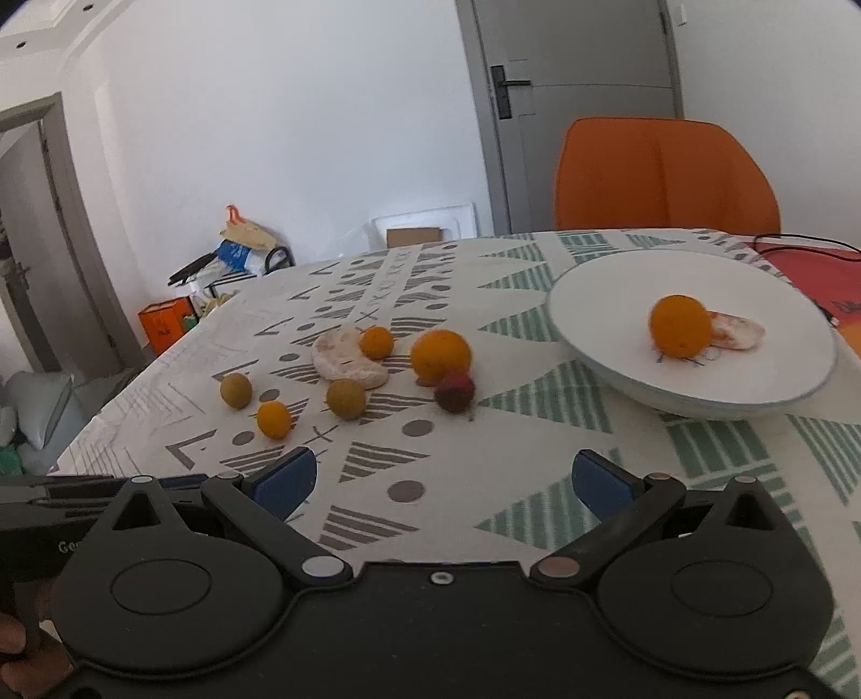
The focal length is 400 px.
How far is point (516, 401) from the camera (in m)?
0.233
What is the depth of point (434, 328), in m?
0.322
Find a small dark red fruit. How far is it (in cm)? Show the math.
Position in the image: (456, 391)
Endpoints: (445, 410), (464, 372)
Apparent size = sqrt((464 - 445)^2 + (410 - 372)^2) = 42 px
True size: about 2.4 cm
Depth = focal length * true size / apparent size = 400 * 2.4 / 42 = 22.9 cm
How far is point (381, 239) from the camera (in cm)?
169.6
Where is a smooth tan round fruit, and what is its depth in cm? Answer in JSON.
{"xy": [234, 389], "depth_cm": 27.1}
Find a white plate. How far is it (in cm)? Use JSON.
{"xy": [599, 304], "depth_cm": 27.5}
